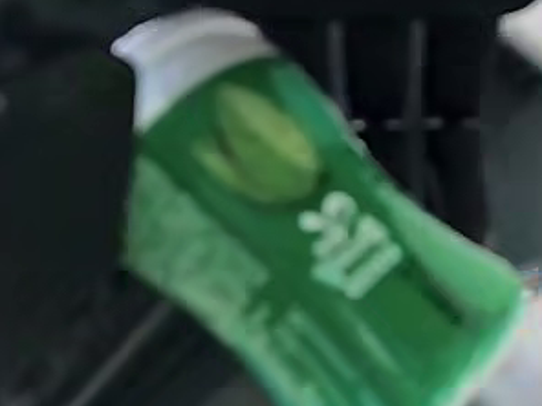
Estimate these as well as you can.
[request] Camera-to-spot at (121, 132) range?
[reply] 8.2 cm
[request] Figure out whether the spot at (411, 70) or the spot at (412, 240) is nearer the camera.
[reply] the spot at (412, 240)
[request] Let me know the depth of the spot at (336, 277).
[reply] 9.1 cm
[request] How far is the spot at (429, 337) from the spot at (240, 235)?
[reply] 3.5 cm
